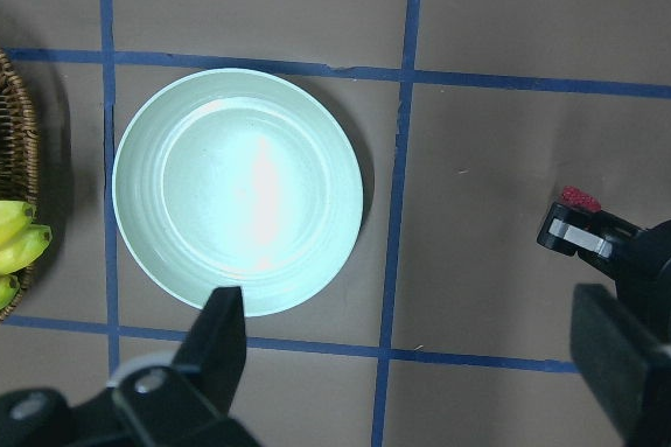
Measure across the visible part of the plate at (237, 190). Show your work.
Physical size: about 19.5 cm
Edges: (113, 170), (361, 211)
Size in the image = sqrt((361 - 113)^2 + (211 - 170)^2) = 251 px
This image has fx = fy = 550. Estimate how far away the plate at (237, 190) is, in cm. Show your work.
Distance from the camera = focal length * physical size / size in the image = 550 * 19.5 / 251 = 42.7 cm
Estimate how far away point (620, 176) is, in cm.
43.1
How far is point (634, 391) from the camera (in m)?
0.110
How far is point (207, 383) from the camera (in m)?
0.114
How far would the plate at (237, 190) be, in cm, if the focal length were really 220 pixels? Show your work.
Distance from the camera = focal length * physical size / size in the image = 220 * 19.5 / 251 = 17.1 cm
